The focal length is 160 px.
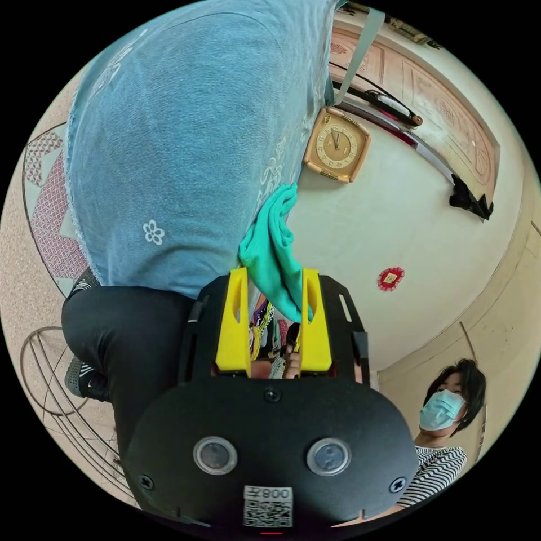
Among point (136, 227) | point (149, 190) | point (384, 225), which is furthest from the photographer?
point (384, 225)

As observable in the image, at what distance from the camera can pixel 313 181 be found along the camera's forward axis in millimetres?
1576

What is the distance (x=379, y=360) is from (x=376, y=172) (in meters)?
4.78

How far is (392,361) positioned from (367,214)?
184.60 inches

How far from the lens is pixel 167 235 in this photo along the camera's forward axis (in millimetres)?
187

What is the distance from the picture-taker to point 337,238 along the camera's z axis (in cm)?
195.0

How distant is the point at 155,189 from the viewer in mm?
136

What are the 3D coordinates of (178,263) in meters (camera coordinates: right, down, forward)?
(-0.156, -0.021, 0.235)

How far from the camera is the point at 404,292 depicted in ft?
7.18

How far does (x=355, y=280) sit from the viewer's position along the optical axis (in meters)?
2.29

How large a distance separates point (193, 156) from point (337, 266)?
2319mm

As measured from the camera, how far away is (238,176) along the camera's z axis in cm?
20.2

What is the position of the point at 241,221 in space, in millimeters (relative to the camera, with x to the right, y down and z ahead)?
(-56, -95, 266)

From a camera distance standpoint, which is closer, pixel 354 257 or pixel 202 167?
pixel 202 167

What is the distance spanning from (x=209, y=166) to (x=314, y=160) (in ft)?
5.04

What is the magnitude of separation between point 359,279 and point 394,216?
1.07 meters

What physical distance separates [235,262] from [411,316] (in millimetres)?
3737

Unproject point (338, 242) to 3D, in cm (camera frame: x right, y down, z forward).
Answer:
(86.6, -45.2, 198.1)

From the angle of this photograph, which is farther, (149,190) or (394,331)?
(394,331)

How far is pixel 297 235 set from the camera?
204.8 cm

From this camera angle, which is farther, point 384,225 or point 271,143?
point 384,225

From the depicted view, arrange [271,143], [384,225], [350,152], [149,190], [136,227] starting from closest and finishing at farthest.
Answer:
[149,190] → [136,227] → [271,143] → [350,152] → [384,225]

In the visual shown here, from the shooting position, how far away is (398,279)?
208.0 centimetres
